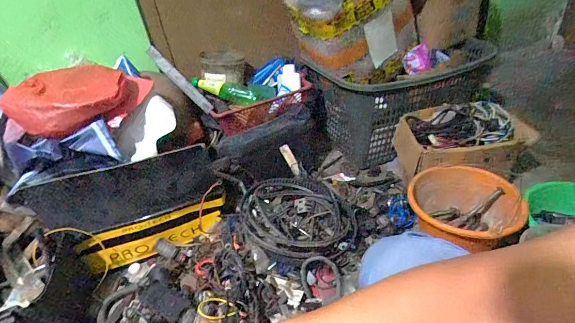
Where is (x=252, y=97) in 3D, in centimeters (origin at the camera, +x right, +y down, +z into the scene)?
(-10.8, -19.9, 104.7)

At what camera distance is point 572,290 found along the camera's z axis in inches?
9.82

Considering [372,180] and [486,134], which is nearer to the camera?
[486,134]

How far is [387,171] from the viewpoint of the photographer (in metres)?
1.16

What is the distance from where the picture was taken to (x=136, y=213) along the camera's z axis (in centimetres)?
87.3

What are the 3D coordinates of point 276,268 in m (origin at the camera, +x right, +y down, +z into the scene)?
(-0.028, 0.266, 0.836)

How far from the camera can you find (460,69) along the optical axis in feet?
3.43

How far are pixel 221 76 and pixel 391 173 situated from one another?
64.8cm

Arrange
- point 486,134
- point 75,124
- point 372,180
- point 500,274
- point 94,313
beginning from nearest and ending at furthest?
point 500,274 → point 75,124 → point 94,313 → point 486,134 → point 372,180

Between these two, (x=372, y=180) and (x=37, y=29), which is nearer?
(x=37, y=29)

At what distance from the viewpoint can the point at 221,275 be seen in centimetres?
84.4

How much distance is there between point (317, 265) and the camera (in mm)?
809

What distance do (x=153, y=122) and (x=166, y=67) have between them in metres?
0.18

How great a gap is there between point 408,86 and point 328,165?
38.2 centimetres

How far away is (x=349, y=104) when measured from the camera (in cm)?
107.9

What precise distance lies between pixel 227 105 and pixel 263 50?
0.38 meters

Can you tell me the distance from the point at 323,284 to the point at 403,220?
30.1 cm

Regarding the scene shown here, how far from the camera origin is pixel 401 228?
0.94 m

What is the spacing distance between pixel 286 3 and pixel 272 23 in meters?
0.14

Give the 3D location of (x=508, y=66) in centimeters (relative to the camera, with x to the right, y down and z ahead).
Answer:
(71.9, -31.1, 109.7)

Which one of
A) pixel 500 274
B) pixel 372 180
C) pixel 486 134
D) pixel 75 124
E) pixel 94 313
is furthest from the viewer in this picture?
pixel 372 180

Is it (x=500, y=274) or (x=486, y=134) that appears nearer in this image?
(x=500, y=274)

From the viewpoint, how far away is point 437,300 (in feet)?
0.99
